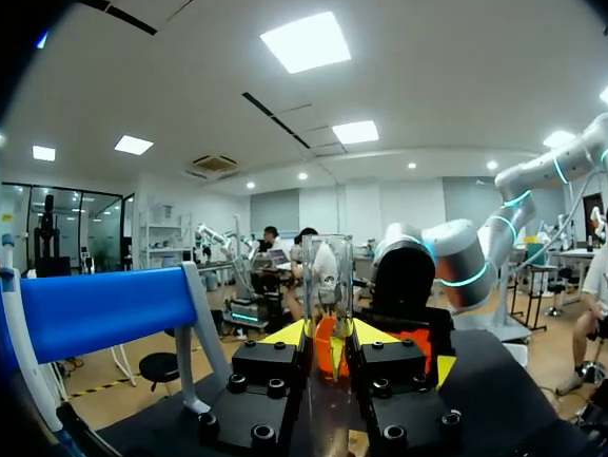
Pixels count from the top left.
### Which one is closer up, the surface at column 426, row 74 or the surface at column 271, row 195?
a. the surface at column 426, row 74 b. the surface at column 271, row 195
a. the surface at column 426, row 74

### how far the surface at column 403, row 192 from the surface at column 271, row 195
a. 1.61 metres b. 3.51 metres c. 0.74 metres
b. 3.51 metres

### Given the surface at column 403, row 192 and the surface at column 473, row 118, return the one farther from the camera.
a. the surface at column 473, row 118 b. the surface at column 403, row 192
b. the surface at column 403, row 192

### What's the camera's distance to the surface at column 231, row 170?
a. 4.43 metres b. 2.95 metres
a. 4.43 metres

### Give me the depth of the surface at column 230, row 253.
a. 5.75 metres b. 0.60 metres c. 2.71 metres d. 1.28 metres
c. 2.71 metres

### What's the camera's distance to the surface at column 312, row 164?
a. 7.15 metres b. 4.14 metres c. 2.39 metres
b. 4.14 metres

